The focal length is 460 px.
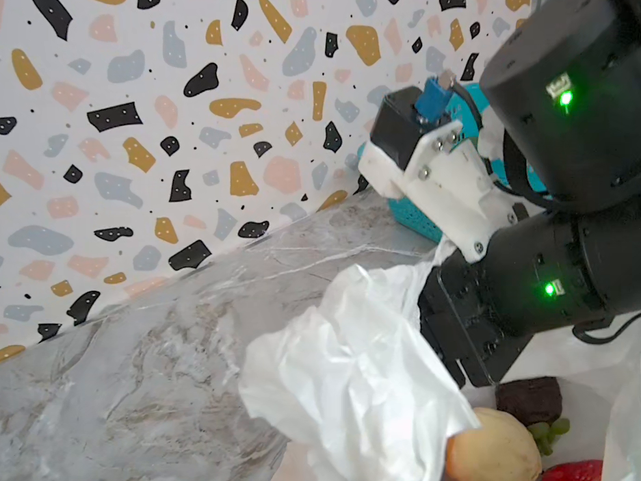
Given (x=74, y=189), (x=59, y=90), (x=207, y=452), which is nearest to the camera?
(x=207, y=452)

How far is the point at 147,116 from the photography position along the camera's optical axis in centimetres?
61.7

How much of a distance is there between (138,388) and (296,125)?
0.39m

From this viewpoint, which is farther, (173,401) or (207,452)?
(173,401)

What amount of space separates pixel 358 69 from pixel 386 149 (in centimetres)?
49.5

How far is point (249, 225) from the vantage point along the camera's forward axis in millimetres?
735

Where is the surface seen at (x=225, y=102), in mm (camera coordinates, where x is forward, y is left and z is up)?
(652, 115, 157)

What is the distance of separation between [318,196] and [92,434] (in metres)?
0.44

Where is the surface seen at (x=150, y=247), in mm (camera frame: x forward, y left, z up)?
(680, 227, -16)

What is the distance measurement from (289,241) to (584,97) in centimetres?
56.3

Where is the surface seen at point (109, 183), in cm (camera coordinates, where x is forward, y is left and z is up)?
(62.6, 25.2, 5.7)

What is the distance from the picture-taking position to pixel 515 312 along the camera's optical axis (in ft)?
0.72

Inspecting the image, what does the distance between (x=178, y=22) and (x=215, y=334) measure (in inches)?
13.13

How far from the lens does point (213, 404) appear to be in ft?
1.63

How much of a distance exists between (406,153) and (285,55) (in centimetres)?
45.8

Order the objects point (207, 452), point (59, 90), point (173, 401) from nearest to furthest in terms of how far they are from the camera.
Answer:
point (207, 452)
point (173, 401)
point (59, 90)

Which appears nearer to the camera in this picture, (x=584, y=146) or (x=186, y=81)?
(x=584, y=146)

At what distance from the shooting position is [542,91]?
15.3cm

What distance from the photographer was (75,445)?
19.45 inches

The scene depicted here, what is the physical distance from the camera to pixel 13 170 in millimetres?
577

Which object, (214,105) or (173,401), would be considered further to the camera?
(214,105)

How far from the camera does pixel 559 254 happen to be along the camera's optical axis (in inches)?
7.79

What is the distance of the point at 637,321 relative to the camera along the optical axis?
0.683ft
